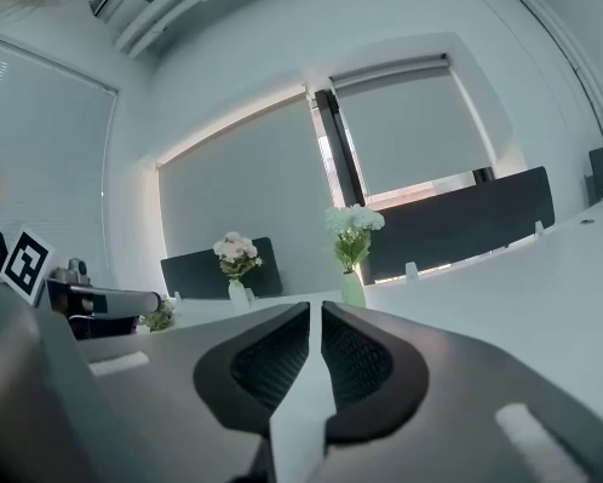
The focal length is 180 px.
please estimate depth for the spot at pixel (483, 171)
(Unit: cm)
62.4 cm.
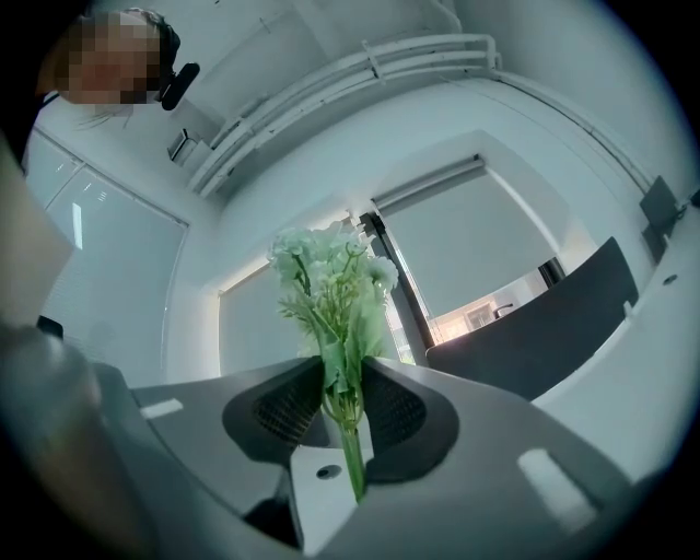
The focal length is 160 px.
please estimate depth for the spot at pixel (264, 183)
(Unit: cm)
120.6 cm.
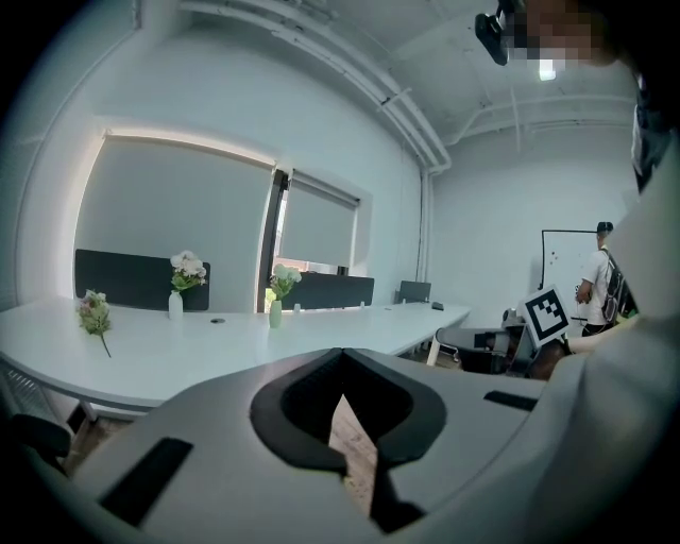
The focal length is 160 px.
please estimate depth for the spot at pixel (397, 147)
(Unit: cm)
160.7 cm.
